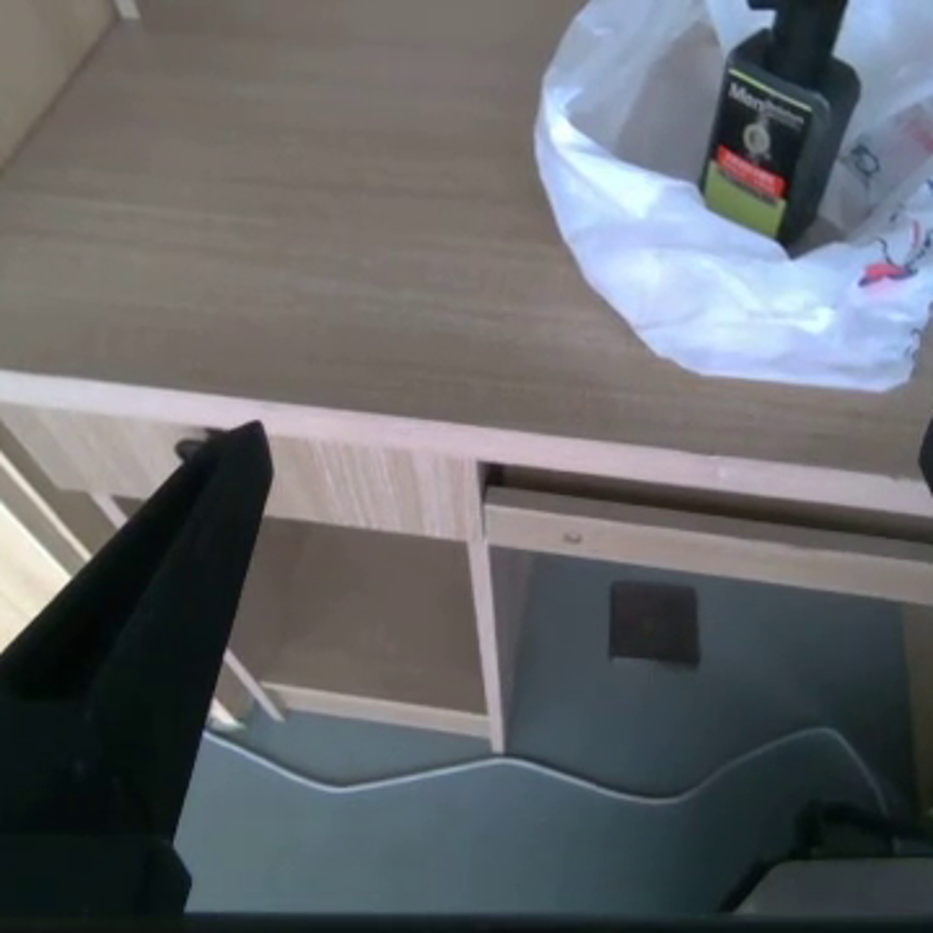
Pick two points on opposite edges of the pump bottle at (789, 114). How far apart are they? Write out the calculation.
Actual span ≈ 6.6 cm
Opposite edges: (721, 92), (844, 133)
Span in the image = √((844 − 721)² + (133 − 92)²) = 130 px
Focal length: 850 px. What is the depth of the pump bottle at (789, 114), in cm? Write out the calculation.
Distance from the camera = focal length × actual span / span in the image = 850 × 6.6 / 130 = 43.2 cm
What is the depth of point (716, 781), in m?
1.02
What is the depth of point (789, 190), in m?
0.45
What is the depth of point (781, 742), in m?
1.05
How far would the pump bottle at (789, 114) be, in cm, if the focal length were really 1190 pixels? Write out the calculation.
Distance from the camera = focal length × actual span / span in the image = 1190 × 6.6 / 130 = 60.4 cm
